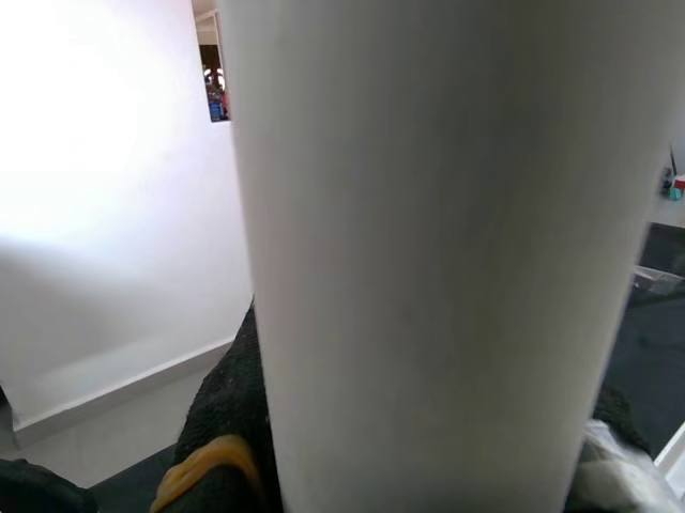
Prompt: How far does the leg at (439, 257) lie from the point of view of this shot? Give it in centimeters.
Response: Looks like 4.8 cm.

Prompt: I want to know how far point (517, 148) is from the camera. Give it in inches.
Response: Maybe 1.7 in.

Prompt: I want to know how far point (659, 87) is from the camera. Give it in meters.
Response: I'd estimate 0.044 m.

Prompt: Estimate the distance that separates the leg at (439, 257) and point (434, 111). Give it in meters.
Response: Approximately 0.015 m.

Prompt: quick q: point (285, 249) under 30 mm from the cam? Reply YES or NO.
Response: NO

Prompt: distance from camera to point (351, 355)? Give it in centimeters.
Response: Roughly 5.5 cm.

